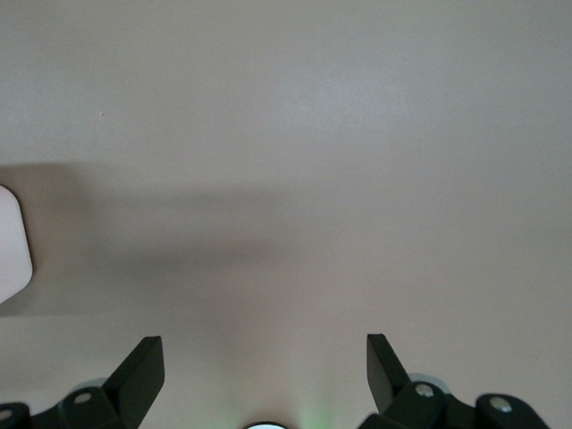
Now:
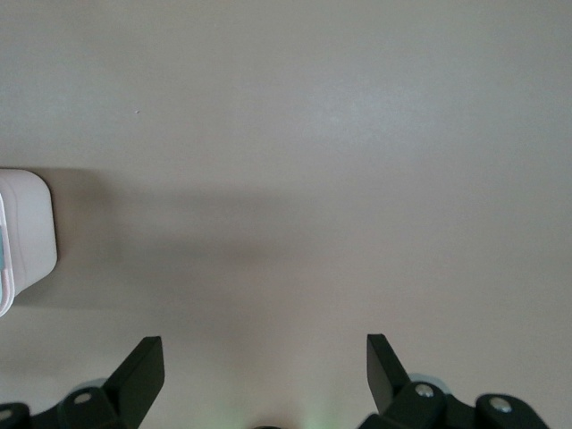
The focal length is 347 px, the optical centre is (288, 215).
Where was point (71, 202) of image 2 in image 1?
[43, 210]
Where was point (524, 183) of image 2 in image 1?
[497, 159]
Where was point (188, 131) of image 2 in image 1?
[156, 130]
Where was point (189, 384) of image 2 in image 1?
[179, 384]
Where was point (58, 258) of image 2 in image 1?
[34, 269]
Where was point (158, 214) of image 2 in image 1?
[133, 216]
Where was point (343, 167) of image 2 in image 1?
[316, 156]
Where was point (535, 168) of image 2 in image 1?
[508, 143]
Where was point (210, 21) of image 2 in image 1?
[168, 14]
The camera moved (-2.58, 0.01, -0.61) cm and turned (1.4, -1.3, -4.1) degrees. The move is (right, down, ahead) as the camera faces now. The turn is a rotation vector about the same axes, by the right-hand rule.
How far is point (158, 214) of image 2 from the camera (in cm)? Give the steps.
In image 1: (133, 216)
Lens distortion: small
Without the rotation = (133, 216) rotated by (-1.4, 1.3, 4.1) degrees = (142, 214)
Shift in x = 142 − 158 = -16 px
Pixels from centre = 142 − 288 = -146 px
Depth = (focal length × move right − pixels from centre × move ahead) / shift = (347 × (-2.58) − (-146) × (-0.61)) / (-16) = (-895.26 − 89.06) / (-16) = -984.32 / (-16) = 61.5 cm
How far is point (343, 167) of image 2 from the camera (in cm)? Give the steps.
In image 1: (316, 156)
Lens distortion: small
Without the rotation = (316, 156) rotated by (-1.4, 1.3, 4.1) degrees = (328, 167)
Shift in x = 328 − 343 = -15 px
Pixels from centre = 328 − 288 = 40 px
Depth = (focal length × move right − pixels from centre × move ahead) / shift = (347 × (-2.58) − 40 × (-0.61)) / (-15) = (-895.26 − (-24.4)) / (-15) = -870.86 / (-15) = 58.1 cm
